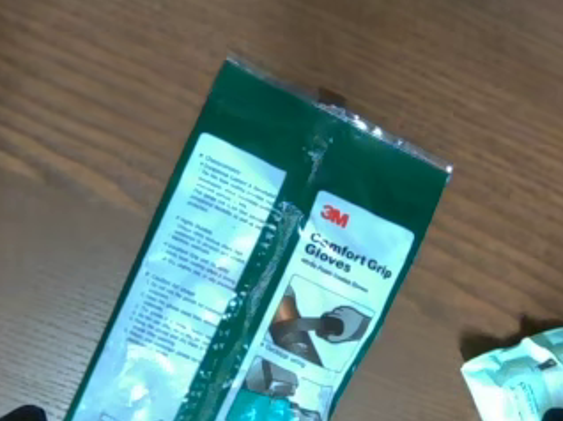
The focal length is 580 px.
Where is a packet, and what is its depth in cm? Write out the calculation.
Location: (293, 218)
Endpoints: (119, 299), (339, 396)
Apparent size = √((339 - 119)² + (396 - 299)²) = 240 px
Actual size ≈ 13.0 cm
Distance from the camera = focal length × actual size / apparent size = 580 × 13.0 / 240 = 31.4 cm
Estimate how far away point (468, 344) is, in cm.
33.1
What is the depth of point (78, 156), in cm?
31.1
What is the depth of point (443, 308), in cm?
32.9
